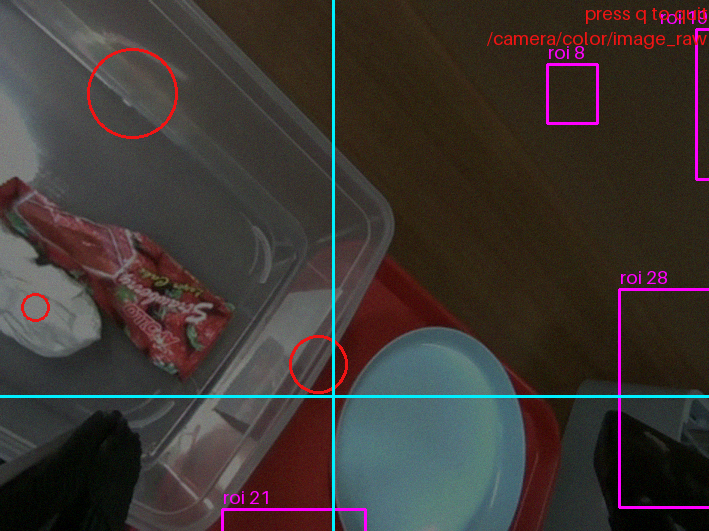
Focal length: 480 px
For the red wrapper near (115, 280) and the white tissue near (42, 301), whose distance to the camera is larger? The red wrapper is deeper.
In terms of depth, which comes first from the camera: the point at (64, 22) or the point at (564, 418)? The point at (64, 22) is closer.
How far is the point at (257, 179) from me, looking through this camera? About 12.7 inches.
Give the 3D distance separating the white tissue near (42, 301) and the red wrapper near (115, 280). Best guess: 1.6 inches.
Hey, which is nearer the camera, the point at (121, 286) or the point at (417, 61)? Closer: the point at (121, 286)
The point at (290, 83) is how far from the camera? About 14.5 inches.
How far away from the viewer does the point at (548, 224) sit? Roughly 20.1 inches.
